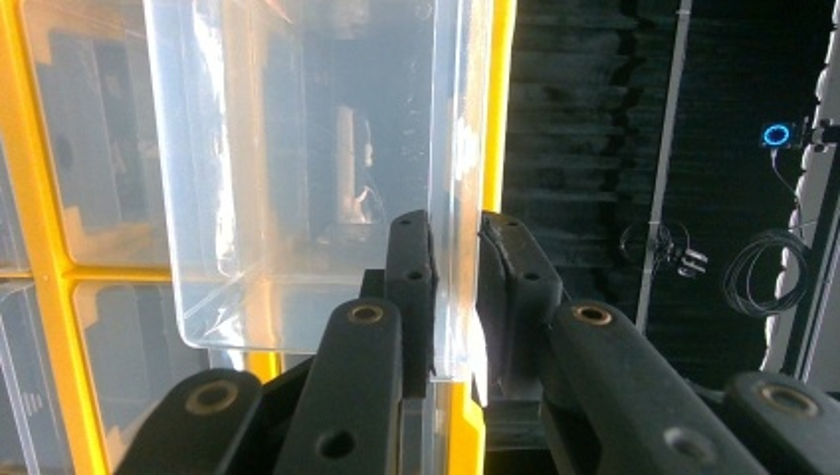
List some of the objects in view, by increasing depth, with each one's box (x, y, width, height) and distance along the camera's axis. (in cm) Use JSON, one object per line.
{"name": "yellow storage rack", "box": [0, 0, 515, 473], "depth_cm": 19.1}
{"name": "coiled black cable", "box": [721, 230, 89, 89], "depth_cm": 118.0}
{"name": "coiled black cable", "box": [618, 222, 73, 53], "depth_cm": 188.6}

